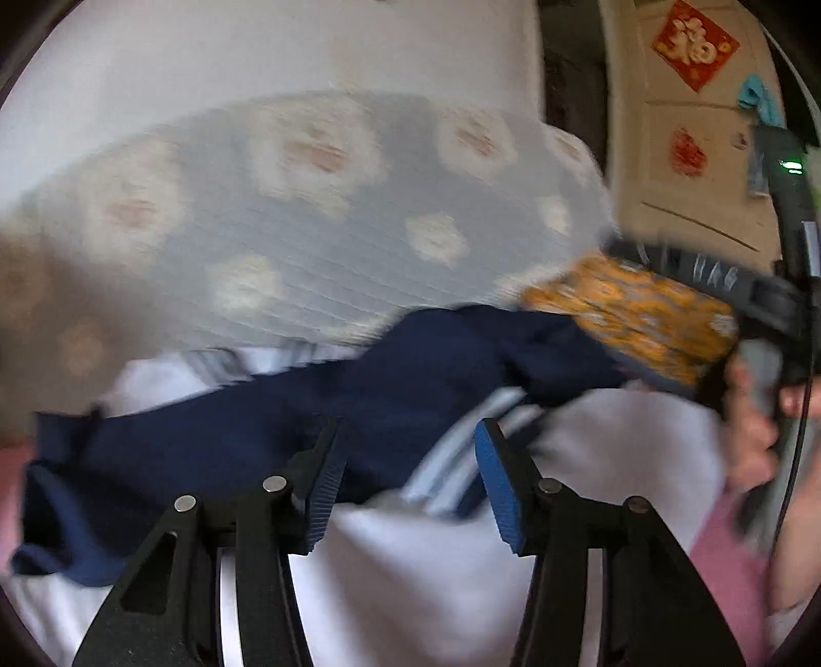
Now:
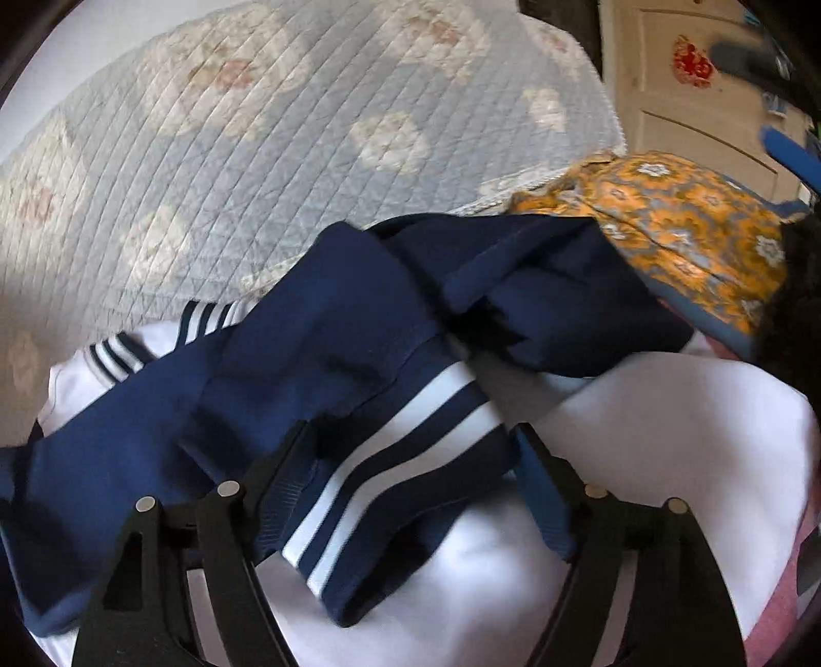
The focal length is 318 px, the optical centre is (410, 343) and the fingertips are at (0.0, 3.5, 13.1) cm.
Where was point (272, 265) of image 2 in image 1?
[349, 322]
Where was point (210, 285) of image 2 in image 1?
[296, 327]
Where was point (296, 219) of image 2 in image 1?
[366, 290]
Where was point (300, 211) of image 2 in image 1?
[369, 284]
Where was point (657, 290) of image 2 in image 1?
[623, 361]
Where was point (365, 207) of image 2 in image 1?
[416, 289]
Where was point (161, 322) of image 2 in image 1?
[262, 348]
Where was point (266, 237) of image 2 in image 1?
[343, 300]
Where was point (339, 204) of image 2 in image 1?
[397, 284]
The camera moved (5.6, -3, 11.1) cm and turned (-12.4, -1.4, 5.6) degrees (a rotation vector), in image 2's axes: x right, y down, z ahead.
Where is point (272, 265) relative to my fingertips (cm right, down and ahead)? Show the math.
Match in image 1: (349, 322)
Lens distortion: too large to triangulate
Depth ~ 28.1 cm
Right of the camera ~ -13.3 cm
Down from the camera ~ -7.6 cm
Offset = (right, down, depth) - fingertips = (-13.3, -7.6, 28.1) - (0.0, 3.5, 13.1) = (-13.3, -11.1, 15.0) cm
Would closing now pinch that exact spot? no
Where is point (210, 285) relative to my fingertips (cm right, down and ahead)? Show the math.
Match in image 1: (296, 327)
Lens distortion: too large to triangulate
Depth ~ 26.3 cm
Right of the camera ~ -19.6 cm
Down from the camera ~ -5.8 cm
Offset = (right, down, depth) - fingertips = (-19.6, -5.8, 26.3) - (0.0, 3.5, 13.1) = (-19.6, -9.3, 13.2) cm
Would closing now pinch that exact spot? no
